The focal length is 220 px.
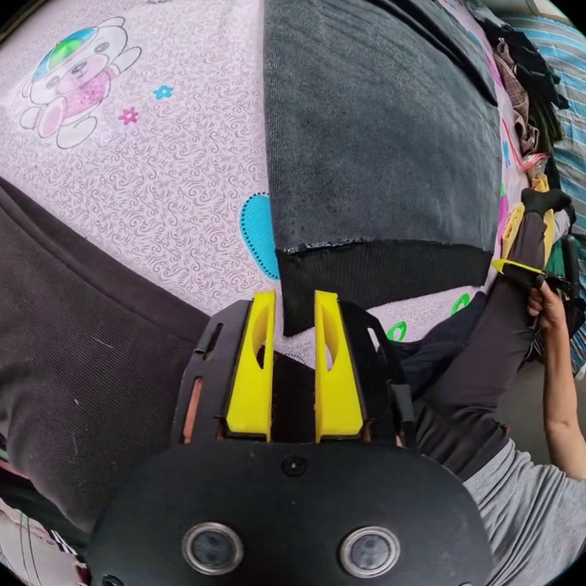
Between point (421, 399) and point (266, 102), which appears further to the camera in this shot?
point (421, 399)

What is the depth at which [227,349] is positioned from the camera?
0.09 meters

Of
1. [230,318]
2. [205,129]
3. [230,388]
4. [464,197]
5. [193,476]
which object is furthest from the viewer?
[464,197]

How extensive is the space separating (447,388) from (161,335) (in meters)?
0.40

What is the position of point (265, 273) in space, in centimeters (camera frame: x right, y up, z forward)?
(-2.3, 1.6, 18.1)

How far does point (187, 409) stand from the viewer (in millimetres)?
64

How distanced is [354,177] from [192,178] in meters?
0.14

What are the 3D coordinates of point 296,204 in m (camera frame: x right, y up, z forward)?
(0.003, 0.070, 0.168)

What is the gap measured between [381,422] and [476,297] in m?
0.48

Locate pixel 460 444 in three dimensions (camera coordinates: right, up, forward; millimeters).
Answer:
(229, -202, 203)

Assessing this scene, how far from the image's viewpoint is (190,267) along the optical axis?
153mm

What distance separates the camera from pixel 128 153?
4.35 inches

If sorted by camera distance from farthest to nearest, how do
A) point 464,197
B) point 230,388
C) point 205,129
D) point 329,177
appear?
point 464,197 → point 329,177 → point 205,129 → point 230,388

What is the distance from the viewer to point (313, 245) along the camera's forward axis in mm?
185

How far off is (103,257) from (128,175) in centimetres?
6.0

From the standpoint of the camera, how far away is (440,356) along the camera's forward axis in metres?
0.26

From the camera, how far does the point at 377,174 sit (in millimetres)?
192

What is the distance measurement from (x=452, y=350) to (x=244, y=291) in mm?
290

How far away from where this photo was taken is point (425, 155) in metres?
0.21

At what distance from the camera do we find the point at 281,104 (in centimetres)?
13.6

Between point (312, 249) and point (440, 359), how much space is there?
0.811 ft

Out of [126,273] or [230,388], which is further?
[126,273]
